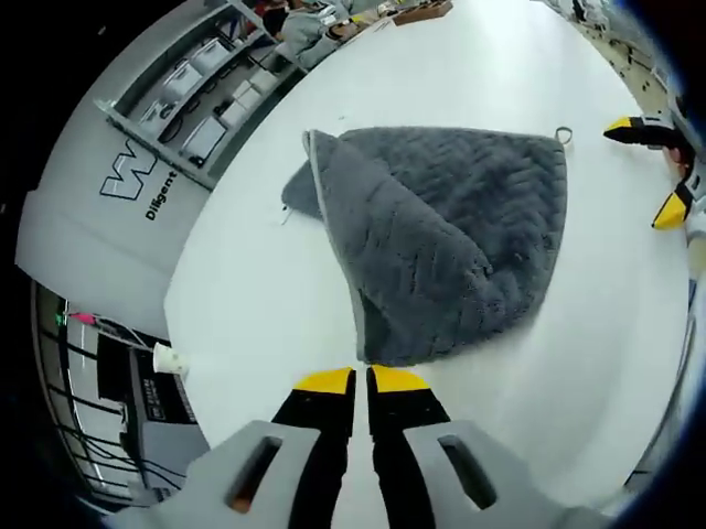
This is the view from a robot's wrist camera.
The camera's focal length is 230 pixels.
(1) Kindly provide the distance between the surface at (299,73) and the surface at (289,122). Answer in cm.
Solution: Just about 269.2 centimeters.
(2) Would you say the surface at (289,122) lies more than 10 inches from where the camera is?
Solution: yes
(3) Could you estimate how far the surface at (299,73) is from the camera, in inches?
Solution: About 86.7 inches from the camera.
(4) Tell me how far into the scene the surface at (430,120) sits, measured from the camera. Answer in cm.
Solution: Around 27.7 centimeters.
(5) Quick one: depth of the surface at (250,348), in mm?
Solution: 296 millimeters, roughly.
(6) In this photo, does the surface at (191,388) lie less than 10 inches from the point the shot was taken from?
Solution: no
